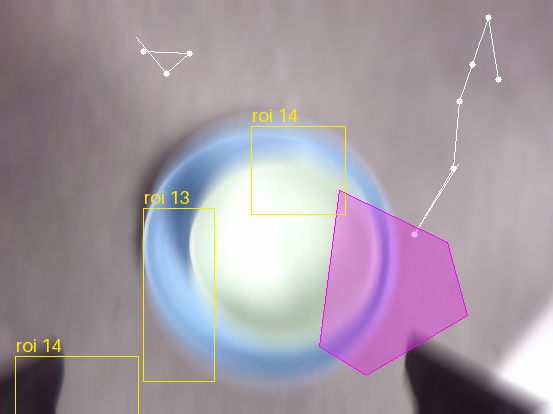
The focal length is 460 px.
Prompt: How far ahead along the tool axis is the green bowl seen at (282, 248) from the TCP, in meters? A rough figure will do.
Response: roughly 0.25m

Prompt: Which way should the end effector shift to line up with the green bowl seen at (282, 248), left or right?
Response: right

